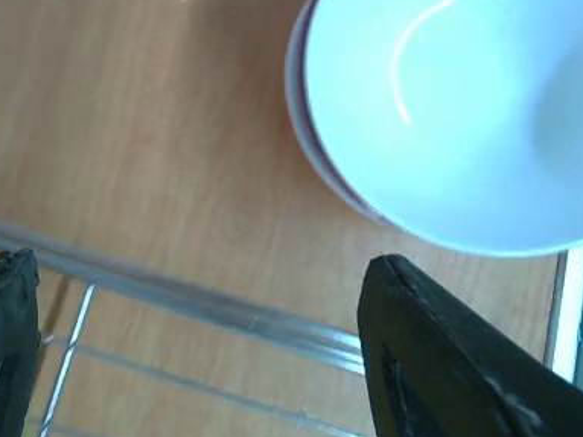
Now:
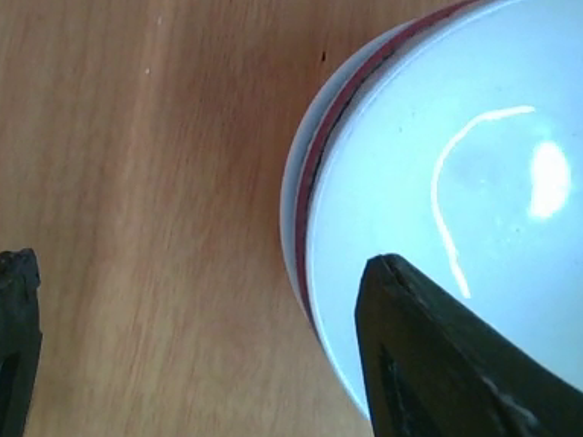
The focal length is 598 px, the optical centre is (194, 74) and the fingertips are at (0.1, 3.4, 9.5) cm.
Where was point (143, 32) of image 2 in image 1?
out of view
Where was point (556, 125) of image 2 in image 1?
[480, 13]
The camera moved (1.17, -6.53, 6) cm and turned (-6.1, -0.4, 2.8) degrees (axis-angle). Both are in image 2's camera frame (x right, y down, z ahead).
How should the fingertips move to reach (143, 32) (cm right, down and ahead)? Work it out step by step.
Same point in image 1: out of view, so can't triangulate
Depth by eye ≈ 22.7 cm
Right of the camera = (x - centre x) × depth / focal length = (143 - 194) × 22.7 / 598 = -1.9 cm
Down from the camera = (y - centre y) × depth / focal length = (32 - 74) × 22.7 / 598 = -1.6 cm
From the fingertips = (right, down, depth) - fingertips = (-1.9, -1.6, 22.7) - (0.1, 3.4, 9.5) = (-2.0, -5.0, 13.2) cm
Between the fingers? no
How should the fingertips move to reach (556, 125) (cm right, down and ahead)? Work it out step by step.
Same point in image 1: (480, 13)
Lens distortion: small
Corrected for the turn = (480, 13) rotated by (6.1, 0.4, -2.8) degrees = (485, -67)
Disparity in y = -67 - 125 = -192 px
Pixels from centre = -67 - 74 = -141 px
Depth = (focal length × move down - pixels from centre × move ahead) / disparity = (598 × (-6.53) - (-141) × 6) / (-192) = (-3904.94 - (-846)) / (-192) = -3058.94 / (-192) = 15.9 cm
Right of the camera = (x - centre x) × depth / focal length = (556 - 194) × 15.9 / 598 = 9.6 cm
Down from the camera = (y - centre y) × depth / focal length = (125 - 74) × 15.9 / 598 = 1.4 cm
From the fingertips = (right, down, depth) - fingertips = (9.6, 1.4, 15.9) - (0.1, 3.4, 9.5) = (9.5, -2.0, 6.4) cm
Between the fingers? no
